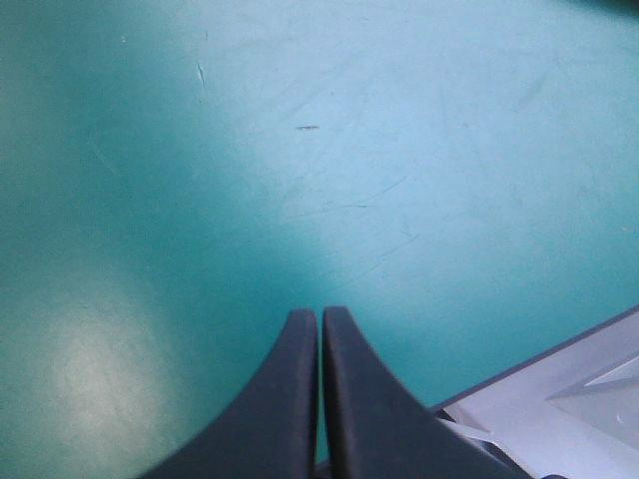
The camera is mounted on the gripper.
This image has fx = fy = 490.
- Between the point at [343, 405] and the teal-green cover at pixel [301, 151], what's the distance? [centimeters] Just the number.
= 14.5
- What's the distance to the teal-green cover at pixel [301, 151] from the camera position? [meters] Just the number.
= 0.210
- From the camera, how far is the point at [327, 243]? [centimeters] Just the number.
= 20.9
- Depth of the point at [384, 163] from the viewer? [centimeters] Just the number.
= 21.1
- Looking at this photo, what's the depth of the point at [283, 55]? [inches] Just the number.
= 8.3
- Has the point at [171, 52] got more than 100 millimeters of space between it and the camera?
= Yep
